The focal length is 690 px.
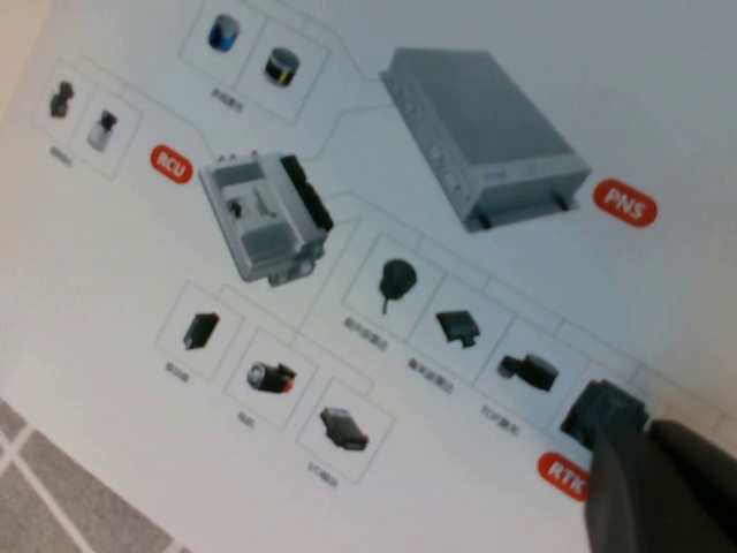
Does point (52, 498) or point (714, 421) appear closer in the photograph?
point (714, 421)

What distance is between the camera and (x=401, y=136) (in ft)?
0.441

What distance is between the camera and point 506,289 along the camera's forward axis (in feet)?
0.423

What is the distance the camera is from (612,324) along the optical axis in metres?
0.124

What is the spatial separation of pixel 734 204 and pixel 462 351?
2.08 inches

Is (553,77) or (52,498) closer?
(553,77)

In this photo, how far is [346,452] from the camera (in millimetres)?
140

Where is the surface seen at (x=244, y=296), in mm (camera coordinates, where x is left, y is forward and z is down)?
(25, 146, 0)

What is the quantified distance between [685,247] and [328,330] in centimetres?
6.7

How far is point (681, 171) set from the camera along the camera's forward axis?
0.393ft

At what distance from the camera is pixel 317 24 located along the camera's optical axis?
139mm

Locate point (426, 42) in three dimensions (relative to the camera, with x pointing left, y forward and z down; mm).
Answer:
(-12, 133, -48)

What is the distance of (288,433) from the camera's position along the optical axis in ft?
0.474

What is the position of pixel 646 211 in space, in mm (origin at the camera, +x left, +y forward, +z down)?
(-50, 122, -15)

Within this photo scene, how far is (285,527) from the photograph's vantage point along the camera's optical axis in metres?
0.145

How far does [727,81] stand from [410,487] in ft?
0.303

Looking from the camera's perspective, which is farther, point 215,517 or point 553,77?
point 215,517

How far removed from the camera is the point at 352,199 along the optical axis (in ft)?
0.452

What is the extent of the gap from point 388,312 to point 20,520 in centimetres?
11.2

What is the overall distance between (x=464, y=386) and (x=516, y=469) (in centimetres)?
1.8

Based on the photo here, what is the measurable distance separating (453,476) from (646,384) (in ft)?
0.129
